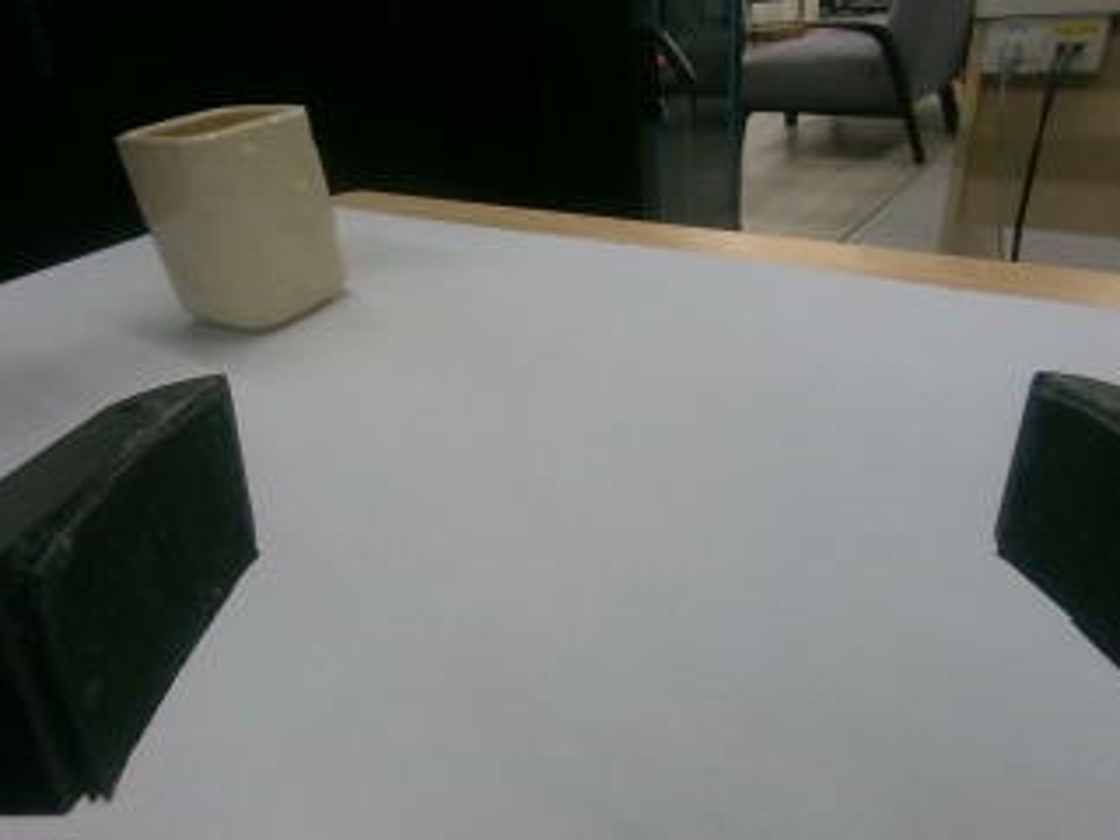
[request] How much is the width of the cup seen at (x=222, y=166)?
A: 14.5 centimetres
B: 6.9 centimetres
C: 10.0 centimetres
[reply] C
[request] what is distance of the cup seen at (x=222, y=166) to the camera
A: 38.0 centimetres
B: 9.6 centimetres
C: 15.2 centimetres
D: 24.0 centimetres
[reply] A
